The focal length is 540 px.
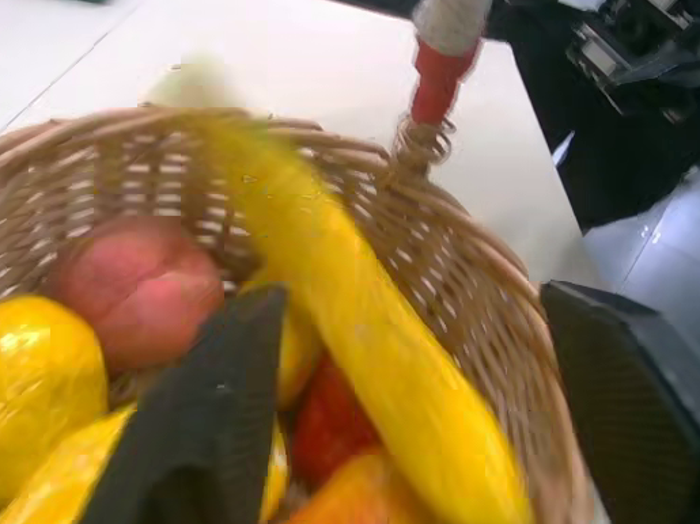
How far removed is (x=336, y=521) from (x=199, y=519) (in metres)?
0.099

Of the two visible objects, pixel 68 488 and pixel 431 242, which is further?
pixel 431 242

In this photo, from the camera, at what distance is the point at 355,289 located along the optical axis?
0.586 feet

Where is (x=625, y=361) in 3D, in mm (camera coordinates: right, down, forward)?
(37, 13, 71)

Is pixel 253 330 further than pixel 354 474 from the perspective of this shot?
No

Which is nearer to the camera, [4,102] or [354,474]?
[354,474]

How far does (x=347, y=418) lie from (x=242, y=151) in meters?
0.107

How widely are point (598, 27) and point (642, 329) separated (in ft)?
0.733

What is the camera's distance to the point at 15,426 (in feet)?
0.502

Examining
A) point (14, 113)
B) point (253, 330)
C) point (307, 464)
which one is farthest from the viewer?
point (14, 113)

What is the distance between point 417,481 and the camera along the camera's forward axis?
14.4 centimetres

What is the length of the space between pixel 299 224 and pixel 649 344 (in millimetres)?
138

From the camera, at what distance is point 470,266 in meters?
0.204

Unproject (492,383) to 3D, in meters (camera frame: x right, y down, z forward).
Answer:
(0.051, 0.044, 0.192)

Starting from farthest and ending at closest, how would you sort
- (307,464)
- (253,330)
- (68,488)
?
1. (307,464)
2. (68,488)
3. (253,330)

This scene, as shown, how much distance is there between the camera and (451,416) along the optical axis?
0.145m

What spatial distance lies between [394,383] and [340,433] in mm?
44

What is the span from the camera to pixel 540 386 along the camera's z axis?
0.173 meters

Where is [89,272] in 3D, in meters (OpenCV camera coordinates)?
(-0.096, 0.004, 0.197)

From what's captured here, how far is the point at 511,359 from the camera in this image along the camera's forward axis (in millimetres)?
187

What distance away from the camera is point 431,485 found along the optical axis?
13.9 cm

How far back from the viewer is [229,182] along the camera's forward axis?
0.704ft

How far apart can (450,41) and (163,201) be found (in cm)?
13.6
